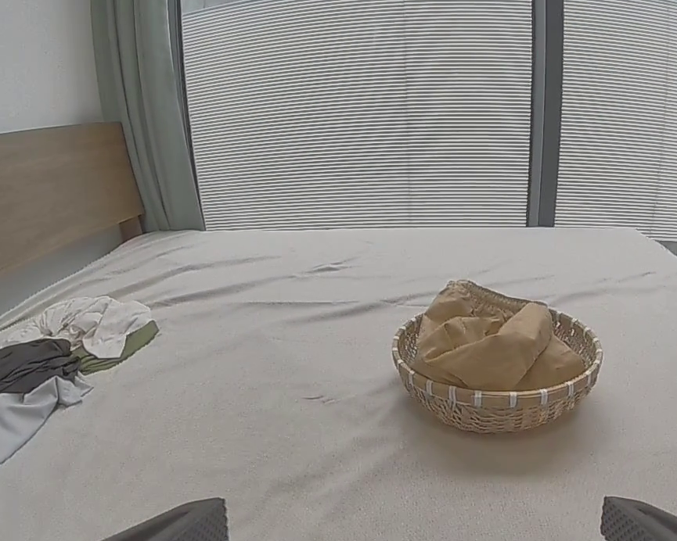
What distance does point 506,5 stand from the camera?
1252mm

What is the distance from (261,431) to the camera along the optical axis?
505mm

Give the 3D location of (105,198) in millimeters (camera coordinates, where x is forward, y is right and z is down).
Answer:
(1478, -895, -280)

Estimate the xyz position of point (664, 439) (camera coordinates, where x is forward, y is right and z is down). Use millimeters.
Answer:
(354, 376, 197)

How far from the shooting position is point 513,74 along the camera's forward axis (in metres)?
1.328

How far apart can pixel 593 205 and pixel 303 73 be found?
3.912 feet

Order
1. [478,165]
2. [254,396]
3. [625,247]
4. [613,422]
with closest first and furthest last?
[613,422] < [254,396] < [625,247] < [478,165]

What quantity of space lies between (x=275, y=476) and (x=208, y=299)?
56.9cm

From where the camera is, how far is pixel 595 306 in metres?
0.696

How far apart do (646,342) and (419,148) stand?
1113 millimetres

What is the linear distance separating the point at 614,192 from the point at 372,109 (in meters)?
0.950

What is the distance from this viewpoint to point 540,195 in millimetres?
1316

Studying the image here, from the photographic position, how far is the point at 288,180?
5.290 ft

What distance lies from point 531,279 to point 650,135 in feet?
2.936

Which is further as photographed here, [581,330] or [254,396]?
[254,396]

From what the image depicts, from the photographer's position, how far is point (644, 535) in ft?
0.197

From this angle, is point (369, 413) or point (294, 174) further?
point (294, 174)

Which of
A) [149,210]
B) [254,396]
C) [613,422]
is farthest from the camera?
[149,210]

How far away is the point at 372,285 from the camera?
36.16 inches

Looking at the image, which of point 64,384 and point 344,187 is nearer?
point 64,384

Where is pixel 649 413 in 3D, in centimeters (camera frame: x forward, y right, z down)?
(40.0, 38.9, 18.0)

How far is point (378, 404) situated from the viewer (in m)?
0.521

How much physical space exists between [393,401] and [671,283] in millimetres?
768
